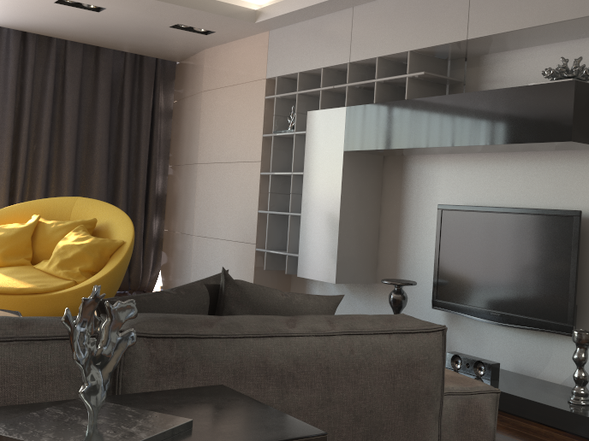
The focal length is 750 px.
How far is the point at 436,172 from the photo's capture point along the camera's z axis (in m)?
5.16

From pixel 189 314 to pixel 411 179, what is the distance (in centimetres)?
326

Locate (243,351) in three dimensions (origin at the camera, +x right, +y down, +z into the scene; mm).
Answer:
(-140, 363, 2093)

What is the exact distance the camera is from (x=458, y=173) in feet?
16.3

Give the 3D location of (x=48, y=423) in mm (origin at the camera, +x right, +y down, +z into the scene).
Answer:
(-470, 389, 1470)

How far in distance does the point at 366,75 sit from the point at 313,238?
1275 mm

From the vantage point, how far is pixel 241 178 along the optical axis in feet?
21.6

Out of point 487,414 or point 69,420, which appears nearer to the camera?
point 69,420

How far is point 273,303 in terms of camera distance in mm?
2449

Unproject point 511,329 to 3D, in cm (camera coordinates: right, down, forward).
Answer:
(133, 67, 456)

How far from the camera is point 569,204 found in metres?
4.25

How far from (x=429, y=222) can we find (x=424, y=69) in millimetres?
1048

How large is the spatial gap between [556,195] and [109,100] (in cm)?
494

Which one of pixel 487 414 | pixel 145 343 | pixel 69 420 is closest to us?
pixel 69 420

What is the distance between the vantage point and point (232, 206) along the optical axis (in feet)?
22.0

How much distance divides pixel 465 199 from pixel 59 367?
138 inches

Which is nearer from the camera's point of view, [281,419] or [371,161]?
[281,419]

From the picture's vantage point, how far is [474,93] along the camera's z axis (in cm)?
438

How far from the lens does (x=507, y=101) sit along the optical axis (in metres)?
4.18

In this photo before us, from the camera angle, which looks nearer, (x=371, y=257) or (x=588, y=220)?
(x=588, y=220)

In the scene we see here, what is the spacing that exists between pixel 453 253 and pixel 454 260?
45mm

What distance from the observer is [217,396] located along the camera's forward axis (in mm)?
1810

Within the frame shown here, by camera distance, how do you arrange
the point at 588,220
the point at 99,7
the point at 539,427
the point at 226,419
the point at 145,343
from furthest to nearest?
the point at 99,7, the point at 588,220, the point at 539,427, the point at 145,343, the point at 226,419
